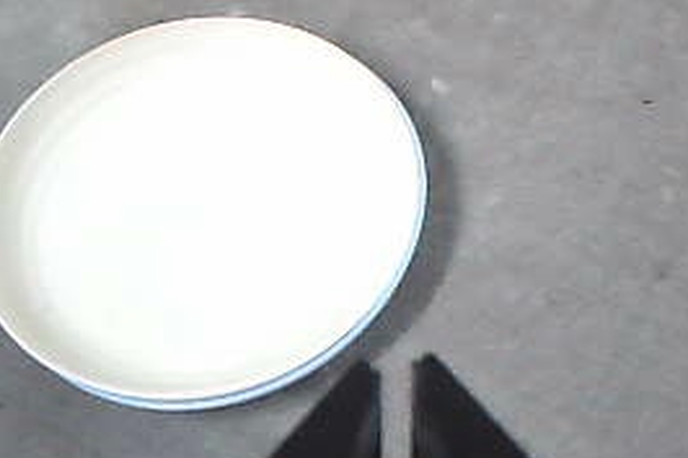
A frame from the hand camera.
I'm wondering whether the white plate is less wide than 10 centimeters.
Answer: No.
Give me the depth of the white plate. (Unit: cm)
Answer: About 54.3 centimeters.
